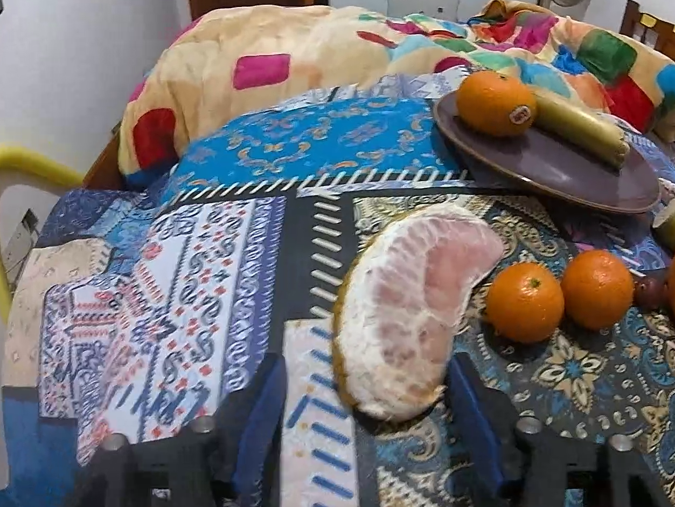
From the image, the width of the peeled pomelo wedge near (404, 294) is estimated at 0.047 m.
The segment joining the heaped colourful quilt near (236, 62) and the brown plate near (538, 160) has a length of 0.490 m.
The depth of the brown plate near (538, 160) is 0.214 m.
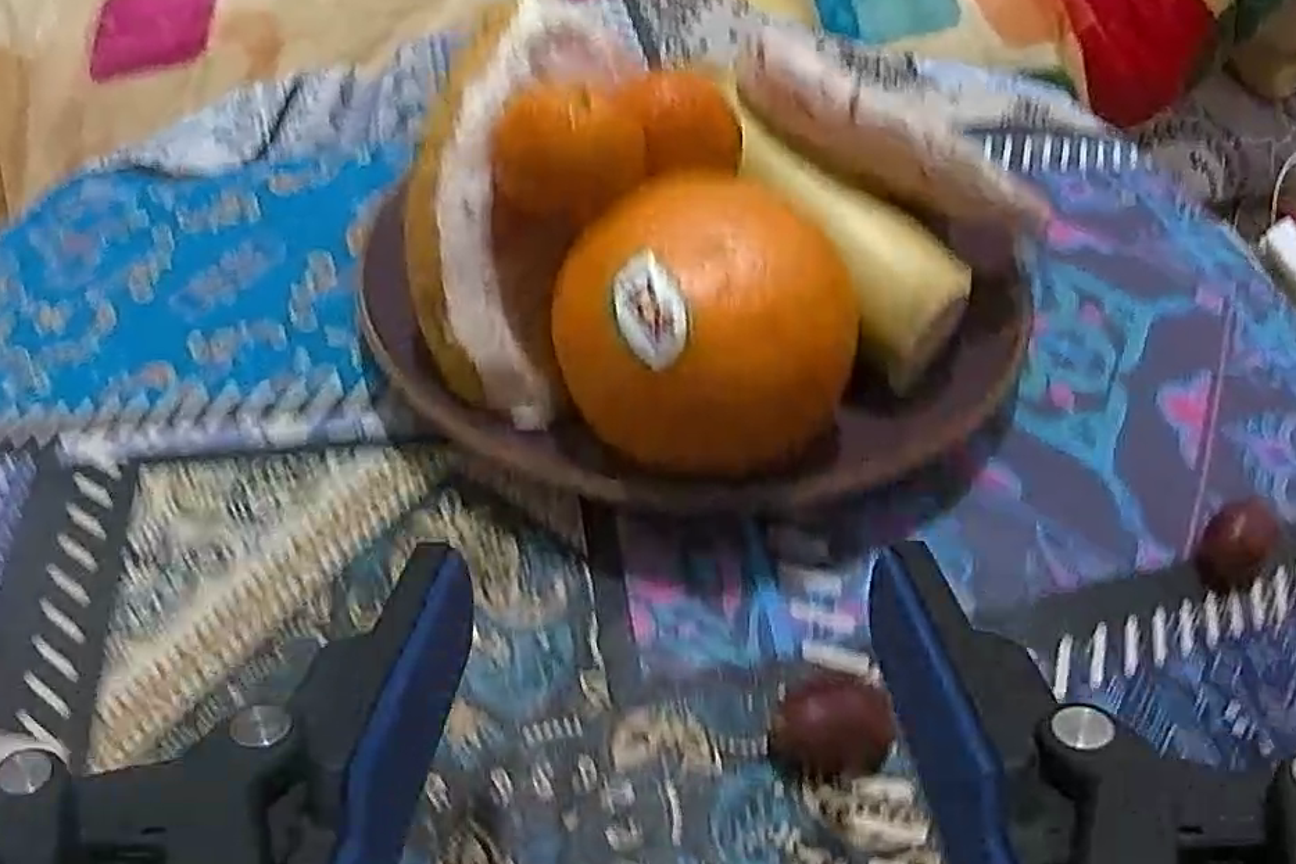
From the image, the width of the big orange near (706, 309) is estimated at 0.064 m.
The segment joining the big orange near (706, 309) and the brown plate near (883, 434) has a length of 0.065 m.
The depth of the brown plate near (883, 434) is 0.201 m.
